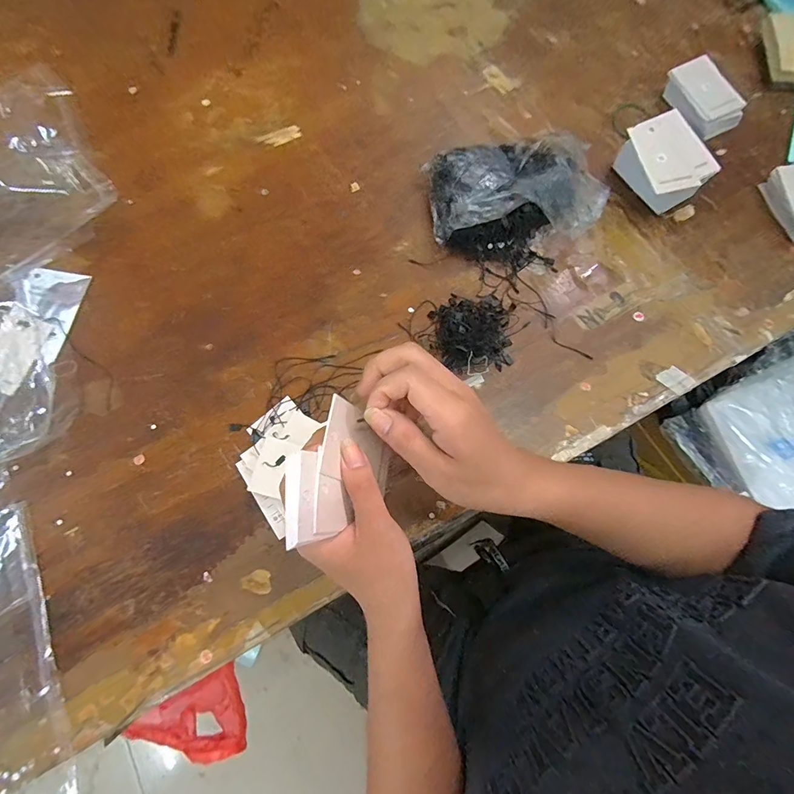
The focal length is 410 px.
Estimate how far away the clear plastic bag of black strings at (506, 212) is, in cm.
42.3
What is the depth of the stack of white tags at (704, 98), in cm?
48.5
